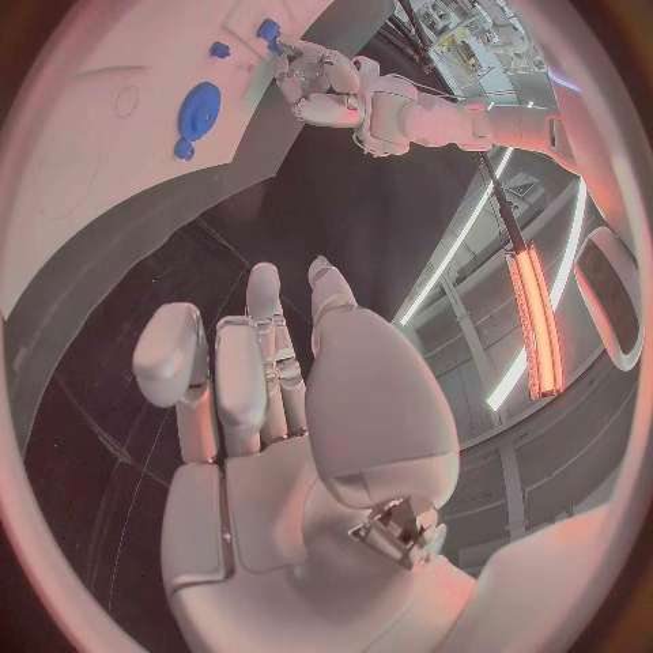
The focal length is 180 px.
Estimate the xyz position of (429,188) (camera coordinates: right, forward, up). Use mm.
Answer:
(790, 1053, 799)

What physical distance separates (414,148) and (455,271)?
2939 mm

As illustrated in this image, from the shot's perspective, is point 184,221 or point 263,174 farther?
point 263,174

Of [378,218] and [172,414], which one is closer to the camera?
[172,414]

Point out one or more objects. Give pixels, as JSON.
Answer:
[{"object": "gear", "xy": [200, 108]}]

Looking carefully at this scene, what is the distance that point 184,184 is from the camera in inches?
8.45

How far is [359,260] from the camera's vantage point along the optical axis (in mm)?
1162

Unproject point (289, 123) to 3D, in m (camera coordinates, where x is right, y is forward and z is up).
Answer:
(-0.092, 0.410, 0.478)

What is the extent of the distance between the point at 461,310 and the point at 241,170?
9.120ft

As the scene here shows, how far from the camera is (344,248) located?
1.100 metres

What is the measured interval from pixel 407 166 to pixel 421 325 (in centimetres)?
272.8

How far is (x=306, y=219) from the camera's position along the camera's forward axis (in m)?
0.966

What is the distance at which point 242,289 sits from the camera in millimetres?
806

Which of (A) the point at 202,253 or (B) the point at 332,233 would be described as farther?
(B) the point at 332,233

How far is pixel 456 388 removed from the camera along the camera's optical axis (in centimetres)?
208.6

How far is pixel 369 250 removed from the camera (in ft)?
3.780

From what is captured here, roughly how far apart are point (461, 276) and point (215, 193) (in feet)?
12.939

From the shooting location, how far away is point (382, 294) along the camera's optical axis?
4.341 ft
